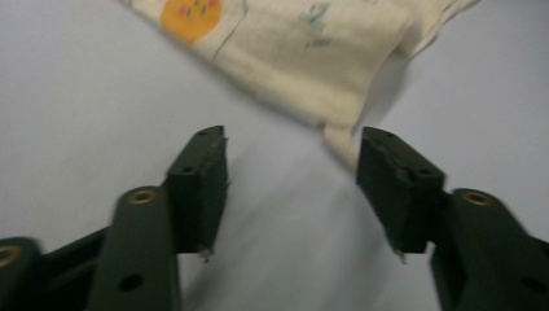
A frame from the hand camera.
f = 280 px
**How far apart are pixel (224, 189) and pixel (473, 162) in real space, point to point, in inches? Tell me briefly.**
4.3 inches

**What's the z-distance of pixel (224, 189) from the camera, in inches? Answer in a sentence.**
Its depth is about 4.2 inches.

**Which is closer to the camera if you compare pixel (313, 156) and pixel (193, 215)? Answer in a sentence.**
Pixel (193, 215) is nearer.

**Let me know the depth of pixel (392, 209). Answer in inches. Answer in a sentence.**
Pixel (392, 209) sits about 3.1 inches away.

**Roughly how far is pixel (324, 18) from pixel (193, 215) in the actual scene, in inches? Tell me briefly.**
About 4.2 inches apart.

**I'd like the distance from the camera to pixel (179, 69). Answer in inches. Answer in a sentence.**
I'd estimate 5.4 inches.

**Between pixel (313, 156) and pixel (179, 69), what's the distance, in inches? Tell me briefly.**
About 3.1 inches.

